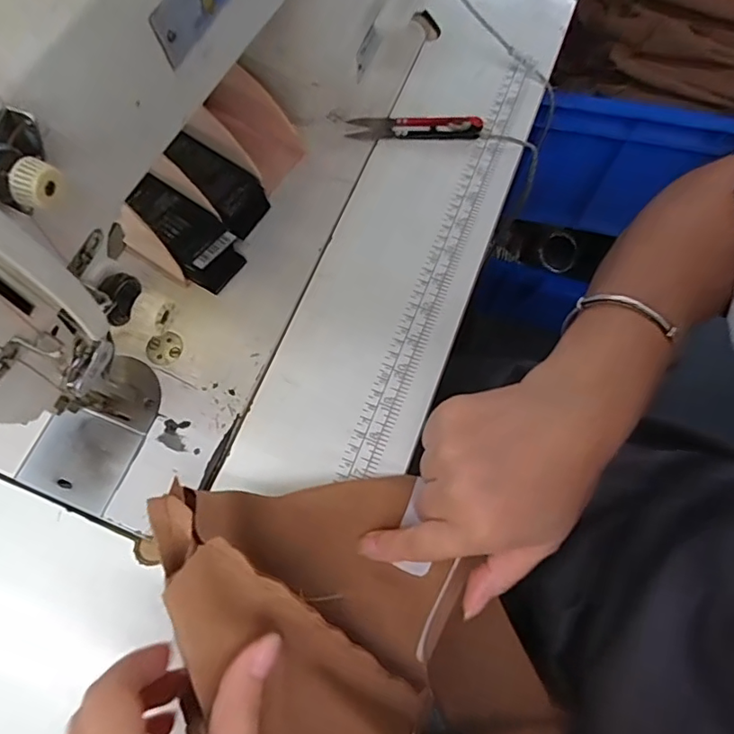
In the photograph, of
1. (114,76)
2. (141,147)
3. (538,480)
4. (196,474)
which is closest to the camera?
(114,76)

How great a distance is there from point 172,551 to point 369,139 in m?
0.337

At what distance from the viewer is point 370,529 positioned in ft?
1.078

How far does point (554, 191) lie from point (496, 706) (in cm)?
52.8

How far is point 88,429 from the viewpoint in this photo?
35.2 centimetres

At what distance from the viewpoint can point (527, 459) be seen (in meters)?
0.273

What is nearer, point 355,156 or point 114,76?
point 114,76

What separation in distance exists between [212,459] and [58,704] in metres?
0.299

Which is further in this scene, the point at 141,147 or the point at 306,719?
the point at 306,719

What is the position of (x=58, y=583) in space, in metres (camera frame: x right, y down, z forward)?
(-0.293, 0.205, 0.511)

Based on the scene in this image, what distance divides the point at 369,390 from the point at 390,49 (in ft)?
0.876

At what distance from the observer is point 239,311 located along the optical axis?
1.257ft

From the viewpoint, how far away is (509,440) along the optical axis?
275 mm

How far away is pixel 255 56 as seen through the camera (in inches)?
14.83

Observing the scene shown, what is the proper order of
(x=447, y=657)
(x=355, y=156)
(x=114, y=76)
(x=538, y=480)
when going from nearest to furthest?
(x=114, y=76) → (x=538, y=480) → (x=447, y=657) → (x=355, y=156)

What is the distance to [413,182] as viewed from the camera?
0.417 m

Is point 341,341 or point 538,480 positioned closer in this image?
point 538,480

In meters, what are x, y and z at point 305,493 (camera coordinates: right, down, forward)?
(-0.036, 0.074, 0.322)

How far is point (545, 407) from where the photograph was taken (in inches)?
10.83

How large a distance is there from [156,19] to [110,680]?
0.277 meters

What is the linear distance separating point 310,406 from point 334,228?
0.140 meters

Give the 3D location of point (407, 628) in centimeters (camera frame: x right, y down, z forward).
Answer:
(2.4, 15.6, 32.8)

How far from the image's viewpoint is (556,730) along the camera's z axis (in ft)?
1.189
